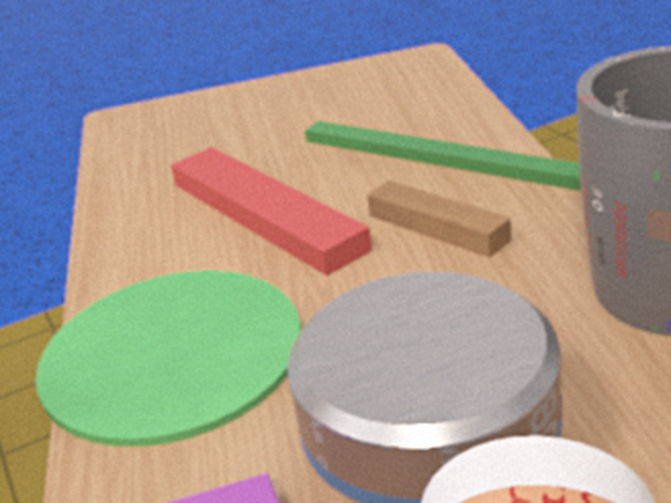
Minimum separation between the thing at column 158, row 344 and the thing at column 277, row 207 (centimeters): 2
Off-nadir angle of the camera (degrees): 58
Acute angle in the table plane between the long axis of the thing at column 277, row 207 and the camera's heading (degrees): 34
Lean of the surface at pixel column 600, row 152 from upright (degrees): 1
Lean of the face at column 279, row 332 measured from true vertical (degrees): 90
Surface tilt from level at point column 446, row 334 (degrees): 0
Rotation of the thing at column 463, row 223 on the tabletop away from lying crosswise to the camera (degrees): 43
